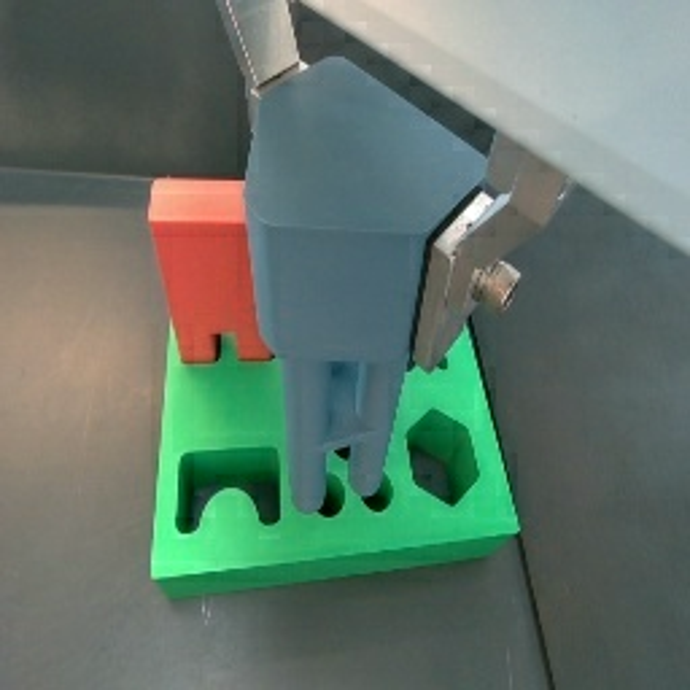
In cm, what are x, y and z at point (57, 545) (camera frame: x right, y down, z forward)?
(-18.7, 10.1, 27.8)

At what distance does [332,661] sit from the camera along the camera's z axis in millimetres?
273

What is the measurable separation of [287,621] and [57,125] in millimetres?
394

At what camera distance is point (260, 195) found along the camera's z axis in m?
0.109

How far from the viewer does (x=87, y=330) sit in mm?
348

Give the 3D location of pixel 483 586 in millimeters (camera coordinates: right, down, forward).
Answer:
(107, 132, 306)

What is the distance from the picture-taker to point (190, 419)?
277 millimetres

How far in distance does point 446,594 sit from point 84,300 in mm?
343

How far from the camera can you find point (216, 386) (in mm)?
289

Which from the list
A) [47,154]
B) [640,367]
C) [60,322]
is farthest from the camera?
[47,154]

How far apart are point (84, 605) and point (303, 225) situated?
0.267m

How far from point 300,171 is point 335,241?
0.021 meters

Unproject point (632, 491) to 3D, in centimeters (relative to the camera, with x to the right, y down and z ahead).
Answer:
(19.8, 7.4, 28.0)

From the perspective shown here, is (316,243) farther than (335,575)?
No

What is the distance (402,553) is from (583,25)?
252 mm

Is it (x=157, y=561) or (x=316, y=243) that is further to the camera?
(x=157, y=561)

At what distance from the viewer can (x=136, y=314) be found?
1.184 ft

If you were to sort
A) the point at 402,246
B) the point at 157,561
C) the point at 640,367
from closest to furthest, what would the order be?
the point at 402,246, the point at 157,561, the point at 640,367

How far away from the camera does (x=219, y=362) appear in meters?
0.297

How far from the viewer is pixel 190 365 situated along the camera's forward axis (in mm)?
293

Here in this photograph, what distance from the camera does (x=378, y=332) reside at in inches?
4.96

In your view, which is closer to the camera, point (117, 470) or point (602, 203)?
point (117, 470)

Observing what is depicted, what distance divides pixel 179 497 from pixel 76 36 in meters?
0.316
